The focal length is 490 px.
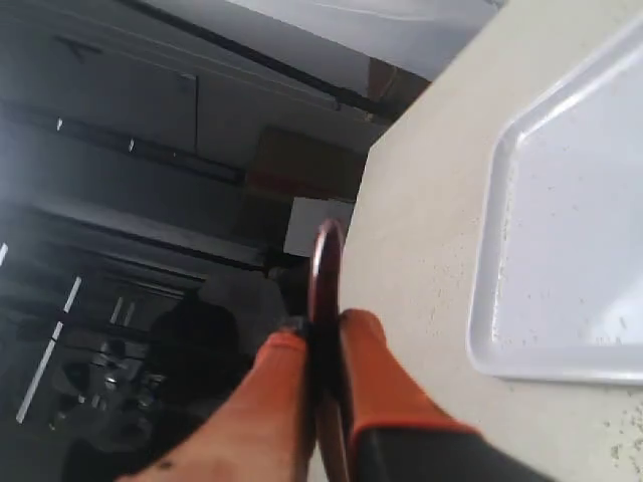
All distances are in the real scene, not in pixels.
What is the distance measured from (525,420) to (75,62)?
192.9 cm

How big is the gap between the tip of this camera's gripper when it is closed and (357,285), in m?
0.567

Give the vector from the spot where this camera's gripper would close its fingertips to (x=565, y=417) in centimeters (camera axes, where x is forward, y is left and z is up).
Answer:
(13.9, -12.6, -6.9)

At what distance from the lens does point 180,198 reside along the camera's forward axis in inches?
96.36

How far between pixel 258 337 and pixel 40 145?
1.556 metres

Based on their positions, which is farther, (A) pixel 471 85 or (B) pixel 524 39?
(A) pixel 471 85

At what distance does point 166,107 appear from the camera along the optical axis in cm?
190.6

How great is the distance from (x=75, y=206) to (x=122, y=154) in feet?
1.502

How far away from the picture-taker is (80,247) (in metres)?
2.497

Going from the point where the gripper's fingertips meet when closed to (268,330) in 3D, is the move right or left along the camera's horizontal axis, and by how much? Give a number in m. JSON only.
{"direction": "left", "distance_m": 0.168}

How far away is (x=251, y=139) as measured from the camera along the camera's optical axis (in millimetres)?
1955

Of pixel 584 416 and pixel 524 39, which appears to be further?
pixel 524 39

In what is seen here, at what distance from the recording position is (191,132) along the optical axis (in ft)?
6.652

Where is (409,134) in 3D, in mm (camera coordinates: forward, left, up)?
(665, -120, 116)

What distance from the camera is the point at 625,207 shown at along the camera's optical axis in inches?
10.25

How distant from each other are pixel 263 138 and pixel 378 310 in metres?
1.312

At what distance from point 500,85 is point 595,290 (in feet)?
0.793

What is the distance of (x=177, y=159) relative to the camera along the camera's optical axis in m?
2.275

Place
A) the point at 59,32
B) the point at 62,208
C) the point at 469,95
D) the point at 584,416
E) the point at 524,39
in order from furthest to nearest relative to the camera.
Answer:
the point at 62,208
the point at 59,32
the point at 469,95
the point at 524,39
the point at 584,416

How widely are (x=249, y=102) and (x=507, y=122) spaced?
54.91 inches

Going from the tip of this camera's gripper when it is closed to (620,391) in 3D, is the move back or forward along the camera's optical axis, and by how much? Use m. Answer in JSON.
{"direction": "forward", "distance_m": 0.113}

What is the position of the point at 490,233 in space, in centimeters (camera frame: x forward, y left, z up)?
(37.3, -12.8, -1.0)

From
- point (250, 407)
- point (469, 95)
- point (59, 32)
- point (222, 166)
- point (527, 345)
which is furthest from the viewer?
point (222, 166)

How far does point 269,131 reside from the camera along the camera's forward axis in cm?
180.0

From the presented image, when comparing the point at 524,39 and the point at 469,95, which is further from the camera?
the point at 469,95

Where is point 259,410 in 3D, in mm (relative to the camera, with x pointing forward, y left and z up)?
(77, 9, -30)

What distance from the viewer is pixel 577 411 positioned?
253mm
